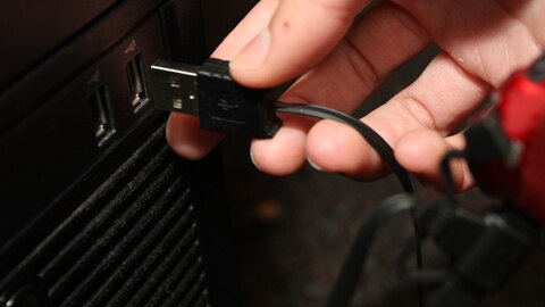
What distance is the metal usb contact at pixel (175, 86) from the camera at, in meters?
0.297 m.
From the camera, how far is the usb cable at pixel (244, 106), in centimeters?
30.4 cm.
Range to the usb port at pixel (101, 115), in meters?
0.287 m.
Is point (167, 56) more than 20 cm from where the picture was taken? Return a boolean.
True
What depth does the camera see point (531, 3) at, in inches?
13.6 in.
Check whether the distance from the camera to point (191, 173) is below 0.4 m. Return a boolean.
True
